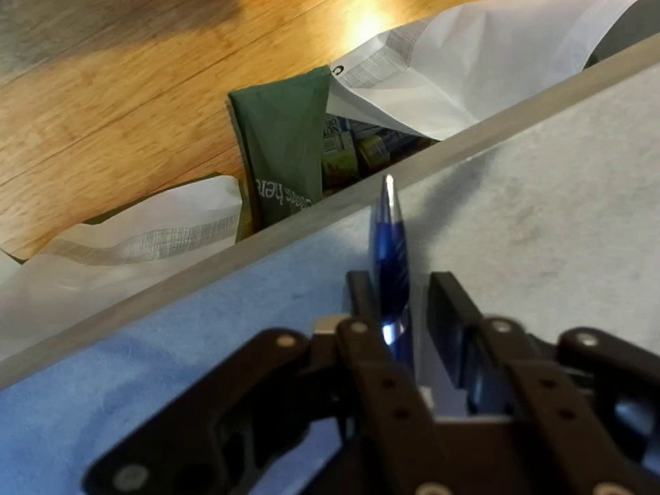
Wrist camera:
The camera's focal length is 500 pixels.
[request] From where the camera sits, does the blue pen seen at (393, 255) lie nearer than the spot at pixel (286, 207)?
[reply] Yes
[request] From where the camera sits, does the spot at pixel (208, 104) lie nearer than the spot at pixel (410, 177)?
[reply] No
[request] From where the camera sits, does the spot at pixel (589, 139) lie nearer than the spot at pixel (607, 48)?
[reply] Yes
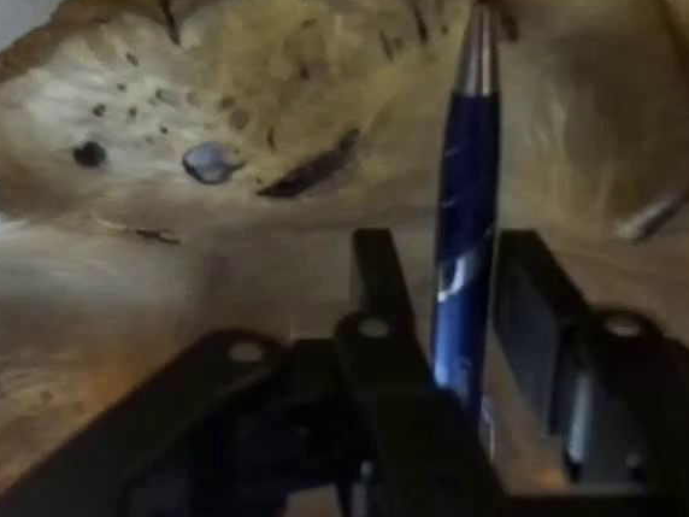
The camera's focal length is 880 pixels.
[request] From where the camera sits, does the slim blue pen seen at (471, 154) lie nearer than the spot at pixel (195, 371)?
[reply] No
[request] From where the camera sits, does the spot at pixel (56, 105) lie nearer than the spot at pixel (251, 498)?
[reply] No
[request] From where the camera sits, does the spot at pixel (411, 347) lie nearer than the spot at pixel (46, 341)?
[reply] Yes
